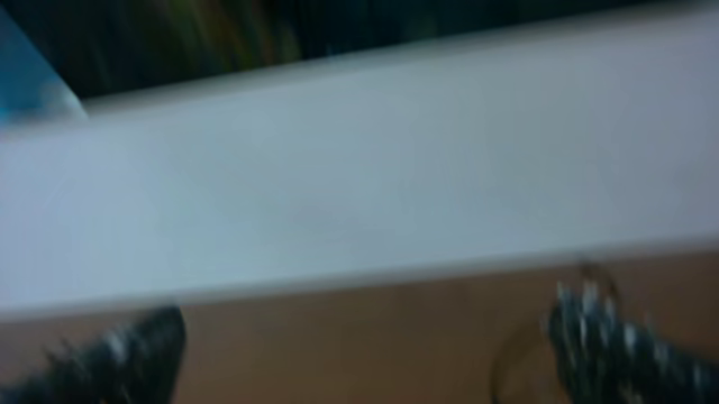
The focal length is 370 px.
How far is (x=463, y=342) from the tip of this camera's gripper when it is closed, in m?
0.42

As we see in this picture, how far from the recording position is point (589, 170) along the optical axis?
607mm

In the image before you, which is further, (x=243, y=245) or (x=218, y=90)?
(x=243, y=245)

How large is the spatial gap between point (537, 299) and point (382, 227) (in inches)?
10.52

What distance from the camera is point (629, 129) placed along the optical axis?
0.59 metres

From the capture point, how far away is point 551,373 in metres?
0.40

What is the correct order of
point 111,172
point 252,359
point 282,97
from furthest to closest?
1. point 111,172
2. point 282,97
3. point 252,359

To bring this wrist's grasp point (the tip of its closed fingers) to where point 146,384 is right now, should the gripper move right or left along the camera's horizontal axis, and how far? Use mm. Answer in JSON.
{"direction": "left", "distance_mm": 48}

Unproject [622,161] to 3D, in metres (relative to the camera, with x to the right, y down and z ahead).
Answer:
(0.443, -0.065, 0.600)

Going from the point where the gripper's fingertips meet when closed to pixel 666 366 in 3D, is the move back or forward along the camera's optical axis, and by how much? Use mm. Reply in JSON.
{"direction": "back", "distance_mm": 35}

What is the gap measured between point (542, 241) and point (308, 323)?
0.43 metres

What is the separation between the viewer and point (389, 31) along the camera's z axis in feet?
1.96

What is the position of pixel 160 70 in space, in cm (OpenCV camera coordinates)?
(-34.9, -23.2, 64.4)

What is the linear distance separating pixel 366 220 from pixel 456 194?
0.16 m

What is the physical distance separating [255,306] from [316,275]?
0.12 metres

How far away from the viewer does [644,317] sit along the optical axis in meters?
0.46

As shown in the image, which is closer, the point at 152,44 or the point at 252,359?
the point at 252,359

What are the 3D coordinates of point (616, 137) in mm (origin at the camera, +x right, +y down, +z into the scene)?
(426, -103, 591)

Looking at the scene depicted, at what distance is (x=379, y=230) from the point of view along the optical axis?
653 mm

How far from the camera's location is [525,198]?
0.62 metres

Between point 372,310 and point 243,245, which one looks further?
point 243,245

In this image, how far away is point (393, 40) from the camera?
599 millimetres

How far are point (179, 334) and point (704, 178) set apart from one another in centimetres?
80.6

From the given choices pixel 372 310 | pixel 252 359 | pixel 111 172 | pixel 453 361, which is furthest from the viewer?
pixel 111 172

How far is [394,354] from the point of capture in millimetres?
460

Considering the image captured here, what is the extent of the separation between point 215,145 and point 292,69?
0.614ft

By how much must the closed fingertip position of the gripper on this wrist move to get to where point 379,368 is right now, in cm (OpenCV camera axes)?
(2.8, 16.9, 34.6)
